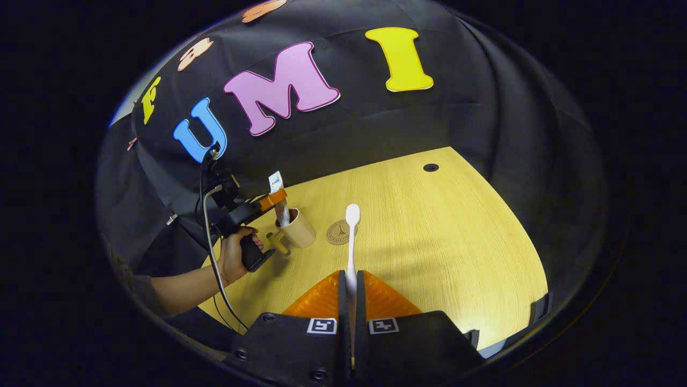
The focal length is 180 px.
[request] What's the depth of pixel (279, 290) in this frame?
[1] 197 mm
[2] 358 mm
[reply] 2
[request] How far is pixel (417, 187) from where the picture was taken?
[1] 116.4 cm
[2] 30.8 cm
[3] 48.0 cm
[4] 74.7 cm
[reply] 3
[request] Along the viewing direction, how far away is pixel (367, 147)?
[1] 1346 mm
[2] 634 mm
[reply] 2
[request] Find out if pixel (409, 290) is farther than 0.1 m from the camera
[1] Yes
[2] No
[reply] 1
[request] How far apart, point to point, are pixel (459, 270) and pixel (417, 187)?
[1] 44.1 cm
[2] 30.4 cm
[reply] 2
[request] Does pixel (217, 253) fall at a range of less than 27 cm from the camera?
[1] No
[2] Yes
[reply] 1
